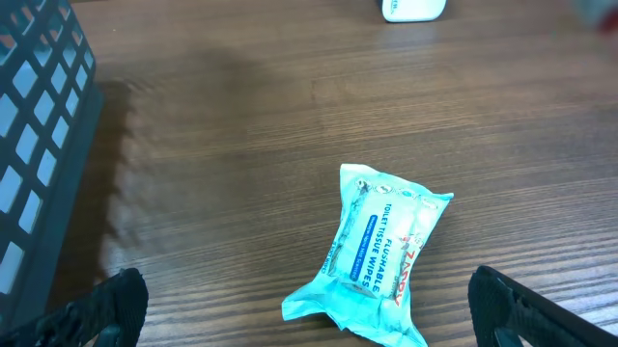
**Question:** How far is it, along the gripper's heading, from the fingertips to the teal plastic wipes packet at column 380, row 256? Give it in cm.
**Answer:** 6.9

**Question:** Does the end effector need a leftward or rightward shift to align with the teal plastic wipes packet at column 380, row 256?
**Answer:** right

